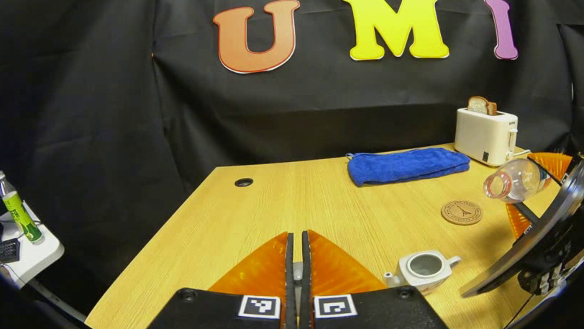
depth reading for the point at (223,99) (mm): 722
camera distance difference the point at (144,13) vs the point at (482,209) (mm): 216
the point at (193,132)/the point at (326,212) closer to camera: point at (326,212)
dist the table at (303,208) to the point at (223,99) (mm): 496
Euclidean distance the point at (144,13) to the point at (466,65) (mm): 1209
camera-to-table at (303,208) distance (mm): 483
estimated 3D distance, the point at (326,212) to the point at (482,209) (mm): 335
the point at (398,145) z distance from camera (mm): 713
